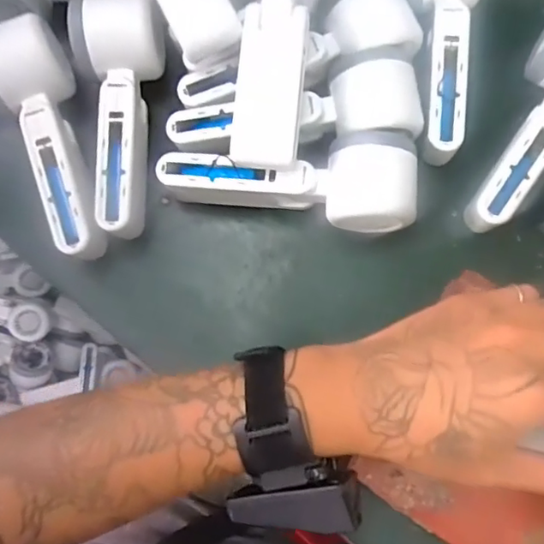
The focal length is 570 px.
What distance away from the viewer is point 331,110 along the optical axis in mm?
373

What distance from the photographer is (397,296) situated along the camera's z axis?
1.320ft

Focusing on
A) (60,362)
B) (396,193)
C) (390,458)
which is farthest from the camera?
(60,362)

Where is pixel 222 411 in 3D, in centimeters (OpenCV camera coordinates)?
(-2.5, 7.1, 29.1)

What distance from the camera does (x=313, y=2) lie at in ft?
1.231

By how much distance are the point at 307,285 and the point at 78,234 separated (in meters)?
0.153

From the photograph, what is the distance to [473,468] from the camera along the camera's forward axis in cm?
27.3

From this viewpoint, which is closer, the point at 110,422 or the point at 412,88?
the point at 110,422

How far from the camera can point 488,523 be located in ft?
1.052

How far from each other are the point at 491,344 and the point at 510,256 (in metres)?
0.142

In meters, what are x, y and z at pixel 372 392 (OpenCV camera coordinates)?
(0.050, 0.060, 0.282)

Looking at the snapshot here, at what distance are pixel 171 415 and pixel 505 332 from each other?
17.1 cm

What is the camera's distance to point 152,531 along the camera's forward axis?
0.497 metres

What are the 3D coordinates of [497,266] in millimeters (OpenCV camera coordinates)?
(158, -4, 393)

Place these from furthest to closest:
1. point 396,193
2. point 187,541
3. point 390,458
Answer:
point 187,541 → point 396,193 → point 390,458

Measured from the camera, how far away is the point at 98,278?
386 millimetres

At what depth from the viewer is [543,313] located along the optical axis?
0.281m

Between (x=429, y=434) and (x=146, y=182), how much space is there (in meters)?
0.250

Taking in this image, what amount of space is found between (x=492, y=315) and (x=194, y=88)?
0.779 ft

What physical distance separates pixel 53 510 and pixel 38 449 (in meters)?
0.031

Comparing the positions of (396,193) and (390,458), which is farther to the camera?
(396,193)

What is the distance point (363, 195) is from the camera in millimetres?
357

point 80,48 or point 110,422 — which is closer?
point 110,422
